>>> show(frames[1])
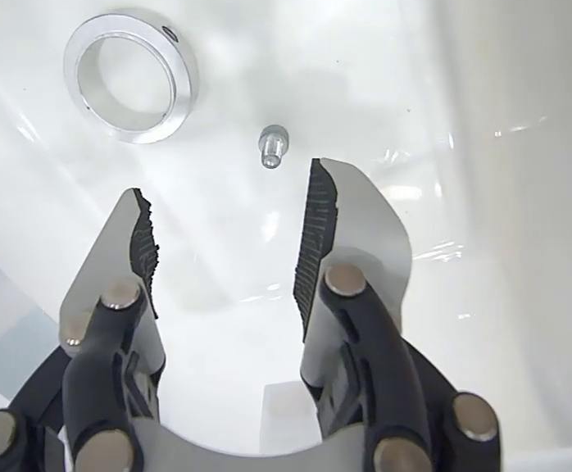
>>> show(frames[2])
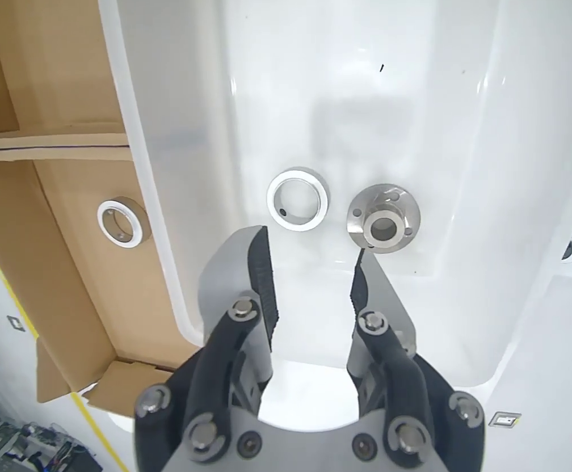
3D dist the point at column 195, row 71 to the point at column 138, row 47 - 2.6 inches
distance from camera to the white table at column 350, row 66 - 7.1 inches
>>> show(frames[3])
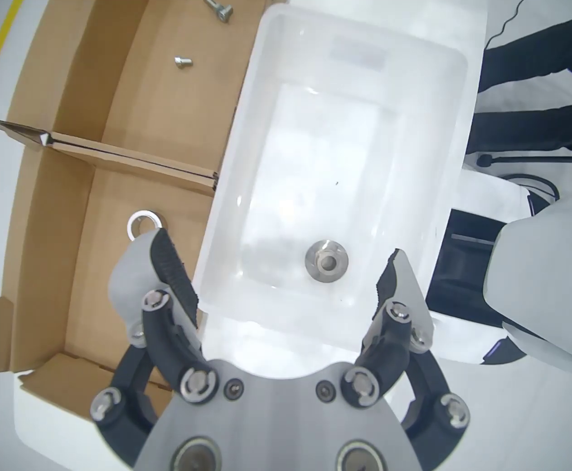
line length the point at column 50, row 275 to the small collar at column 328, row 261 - 14.8 inches
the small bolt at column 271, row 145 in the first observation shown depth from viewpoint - 6.1 inches
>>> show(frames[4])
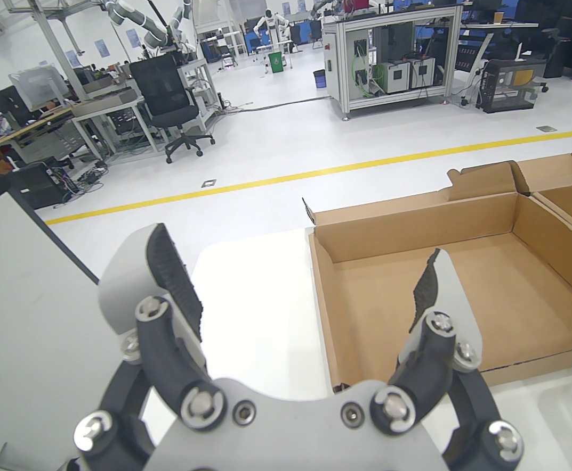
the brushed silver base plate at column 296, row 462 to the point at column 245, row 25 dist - 289.7 inches
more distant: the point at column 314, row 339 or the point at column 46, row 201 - The point at column 46, row 201
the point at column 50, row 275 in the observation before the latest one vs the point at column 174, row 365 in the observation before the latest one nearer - The point at column 174, row 365 in the observation before the latest one
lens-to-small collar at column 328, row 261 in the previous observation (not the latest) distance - 10.7 inches
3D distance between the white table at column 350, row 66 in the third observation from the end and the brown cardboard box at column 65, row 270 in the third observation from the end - 14.6 inches
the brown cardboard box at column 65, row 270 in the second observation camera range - 12.9 inches
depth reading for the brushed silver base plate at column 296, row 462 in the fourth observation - 1.9 inches
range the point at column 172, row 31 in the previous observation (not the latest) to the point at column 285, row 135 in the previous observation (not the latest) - 8.8 inches
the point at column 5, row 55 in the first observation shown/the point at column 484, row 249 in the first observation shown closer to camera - The point at column 5, row 55 in the first observation shown
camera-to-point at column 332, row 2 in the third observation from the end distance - 6.7 inches
